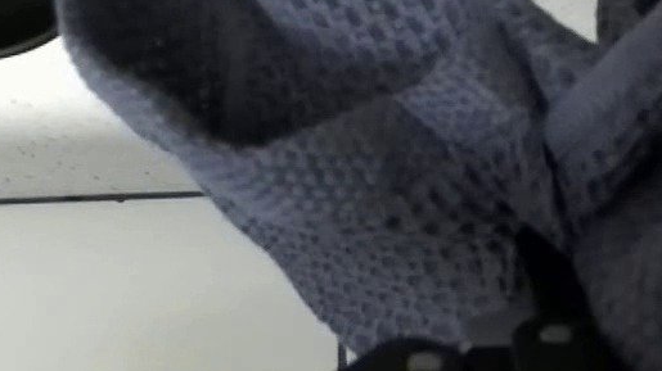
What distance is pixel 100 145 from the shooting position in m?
0.49

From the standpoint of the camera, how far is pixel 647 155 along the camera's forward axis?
0.14 metres

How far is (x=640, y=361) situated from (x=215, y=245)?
15.61 inches

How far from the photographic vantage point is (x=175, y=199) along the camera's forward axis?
0.52m

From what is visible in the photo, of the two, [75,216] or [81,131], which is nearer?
[81,131]

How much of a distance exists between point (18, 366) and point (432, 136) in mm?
370

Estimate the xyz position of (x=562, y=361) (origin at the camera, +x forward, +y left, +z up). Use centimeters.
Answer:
(11.4, -2.9, -2.2)

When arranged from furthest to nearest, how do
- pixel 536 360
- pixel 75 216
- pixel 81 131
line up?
pixel 75 216
pixel 81 131
pixel 536 360

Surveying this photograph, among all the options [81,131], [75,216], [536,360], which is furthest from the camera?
[75,216]

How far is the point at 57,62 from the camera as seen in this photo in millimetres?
443

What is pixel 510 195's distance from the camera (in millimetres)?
149

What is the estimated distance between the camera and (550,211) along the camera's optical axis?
5.71 inches

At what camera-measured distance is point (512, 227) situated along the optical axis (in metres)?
0.15

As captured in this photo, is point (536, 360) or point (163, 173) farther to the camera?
point (163, 173)

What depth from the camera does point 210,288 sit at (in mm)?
488

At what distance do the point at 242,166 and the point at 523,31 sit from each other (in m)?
0.05

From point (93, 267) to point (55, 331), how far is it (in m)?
0.04

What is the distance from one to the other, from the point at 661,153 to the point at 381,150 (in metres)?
0.04

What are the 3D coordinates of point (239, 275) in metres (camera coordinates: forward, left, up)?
(0.490, 0.047, -0.047)

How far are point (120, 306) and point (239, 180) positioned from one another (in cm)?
34.7

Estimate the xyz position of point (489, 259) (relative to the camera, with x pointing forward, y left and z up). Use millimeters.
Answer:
(152, -26, -12)

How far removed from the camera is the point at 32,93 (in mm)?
458

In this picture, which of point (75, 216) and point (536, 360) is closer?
point (536, 360)
